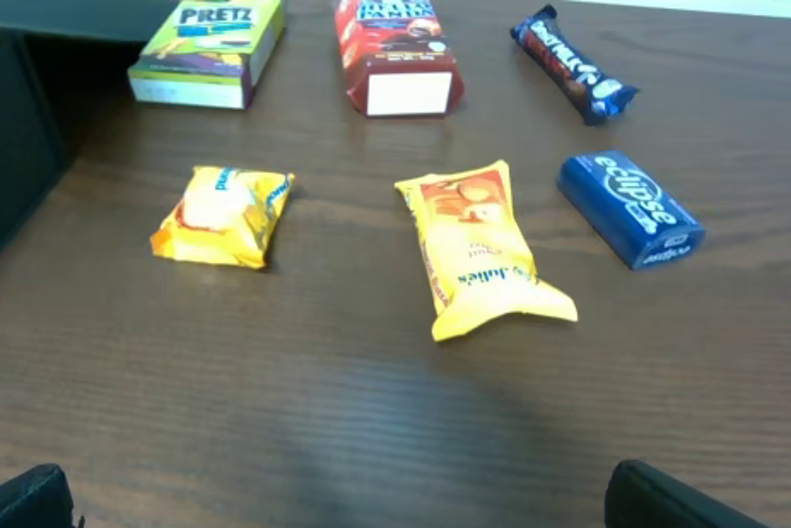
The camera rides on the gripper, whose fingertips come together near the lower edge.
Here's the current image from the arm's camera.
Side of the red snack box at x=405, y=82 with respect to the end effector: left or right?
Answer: Right.
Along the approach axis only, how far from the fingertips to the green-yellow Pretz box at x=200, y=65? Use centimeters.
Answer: Roughly 33 centimeters.
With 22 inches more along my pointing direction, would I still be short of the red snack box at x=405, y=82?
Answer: No.
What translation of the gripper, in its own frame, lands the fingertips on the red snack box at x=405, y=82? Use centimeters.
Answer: 5 centimeters to the right, then 5 centimeters up, then 32 centimeters forward.
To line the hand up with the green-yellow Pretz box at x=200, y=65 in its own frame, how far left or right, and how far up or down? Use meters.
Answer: 0.09 meters to the left, then 0.06 meters up.
